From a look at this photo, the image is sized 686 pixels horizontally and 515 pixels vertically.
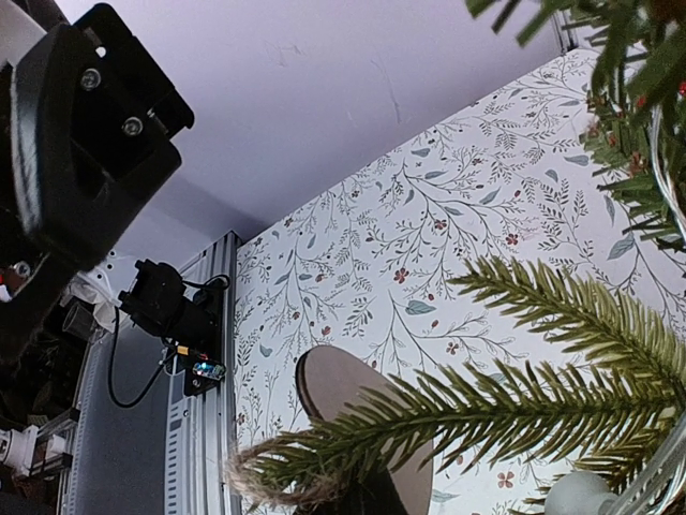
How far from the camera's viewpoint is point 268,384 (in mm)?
404

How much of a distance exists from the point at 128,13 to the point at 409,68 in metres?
0.444

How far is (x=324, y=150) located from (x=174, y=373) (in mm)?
441

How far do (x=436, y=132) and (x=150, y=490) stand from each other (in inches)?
26.51

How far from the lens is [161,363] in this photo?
1.754 ft

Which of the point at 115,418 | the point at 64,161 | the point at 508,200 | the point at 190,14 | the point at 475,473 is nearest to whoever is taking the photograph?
the point at 64,161

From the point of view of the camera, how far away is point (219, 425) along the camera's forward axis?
1.323 feet

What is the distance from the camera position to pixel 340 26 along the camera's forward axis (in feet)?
1.530

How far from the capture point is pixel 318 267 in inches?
18.86

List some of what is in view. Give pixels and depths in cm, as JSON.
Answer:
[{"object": "wooden disc ornament", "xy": [340, 383], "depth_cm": 11.4}]

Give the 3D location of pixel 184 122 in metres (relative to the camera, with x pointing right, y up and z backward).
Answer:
(-0.062, 0.052, -0.127)

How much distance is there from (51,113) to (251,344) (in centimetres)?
43.3

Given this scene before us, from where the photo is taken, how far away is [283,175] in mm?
620

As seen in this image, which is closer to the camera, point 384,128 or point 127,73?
point 127,73

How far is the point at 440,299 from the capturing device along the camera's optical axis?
0.354m

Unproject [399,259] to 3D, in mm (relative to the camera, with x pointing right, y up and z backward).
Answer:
(62, -4, -413)

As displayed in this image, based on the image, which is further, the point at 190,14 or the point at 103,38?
the point at 190,14

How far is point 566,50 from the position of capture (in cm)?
50.8
